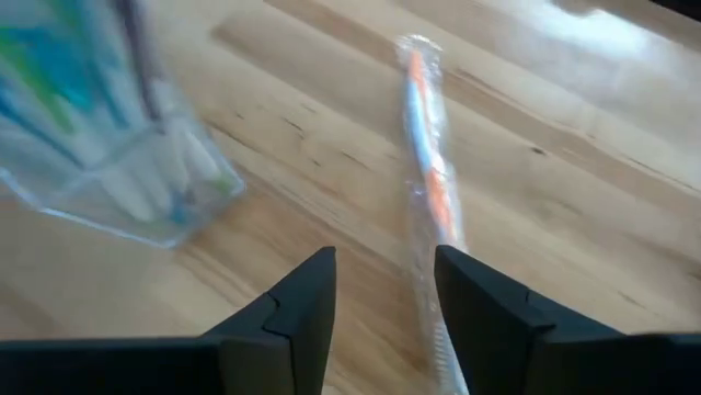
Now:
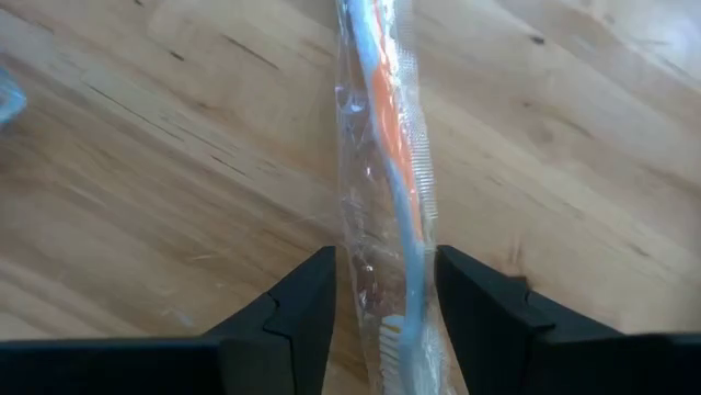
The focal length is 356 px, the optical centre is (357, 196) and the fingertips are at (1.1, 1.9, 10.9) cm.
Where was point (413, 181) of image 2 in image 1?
[453, 237]
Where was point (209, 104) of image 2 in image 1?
[333, 190]
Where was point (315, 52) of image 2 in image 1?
[394, 161]
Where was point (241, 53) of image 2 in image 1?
[351, 162]
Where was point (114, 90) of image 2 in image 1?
[285, 182]
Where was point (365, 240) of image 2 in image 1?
[423, 273]
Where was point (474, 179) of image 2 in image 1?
[495, 239]
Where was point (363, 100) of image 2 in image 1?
[422, 188]
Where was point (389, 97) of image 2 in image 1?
[438, 187]
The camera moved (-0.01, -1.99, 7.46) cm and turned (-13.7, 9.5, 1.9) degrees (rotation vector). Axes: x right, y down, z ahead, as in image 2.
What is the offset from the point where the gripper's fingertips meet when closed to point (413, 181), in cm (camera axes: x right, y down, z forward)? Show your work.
In image 1: (453, 237)
Lens distortion: small
Corrected for the turn = (453, 237) rotated by (13.7, -9.5, -1.9) degrees = (392, 149)
Shift in y = 149 − 181 = -32 px
Pixels from centre = 149 − 196 = -47 px
Depth = (focal length × move down − pixels from centre × move ahead) / shift = (356 × (-1.99) − (-47) × 7.46) / (-32) = (-708.44 − (-350.62)) / (-32) = -357.82 / (-32) = 11.2 cm
Right of the camera = (x − centre x) × depth / focal length = (413 − 357) × 11.2 / 356 = 1.8 cm
Down from the camera = (y − centre y) × depth / focal length = (181 − 196) × 11.2 / 356 = -0.5 cm
From the fingertips = (right, down, depth) − fingertips = (1.8, -0.5, 11.2) − (1.1, 1.9, 10.9) = (0.7, -2.4, 0.3) cm
Between the fingers? no
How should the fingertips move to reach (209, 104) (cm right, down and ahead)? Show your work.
In image 1: (333, 190)
Lens distortion: small
Corrected for the turn = (333, 190) rotated by (13.7, -9.5, -1.9) degrees = (269, 103)
Shift in x = 269 − 209 = 60 px
Pixels from centre = 269 − 357 = -88 px
Depth = (focal length × move right − pixels from centre × move ahead) / shift = (356 × (-0.01) − (-88) × 7.46) / 60 = (-3.56 − (-656.48)) / 60 = 652.92 / 60 = 10.9 cm
Right of the camera = (x − centre x) × depth / focal length = (209 − 357) × 10.9 / 356 = -4.5 cm
Down from the camera = (y − centre y) × depth / focal length = (104 − 196) × 10.9 / 356 = -2.8 cm
From the fingertips = (right, down, depth) − fingertips = (-4.5, -2.8, 10.9) − (1.1, 1.9, 10.9) = (-5.6, -4.7, 0.0) cm
Between the fingers? no
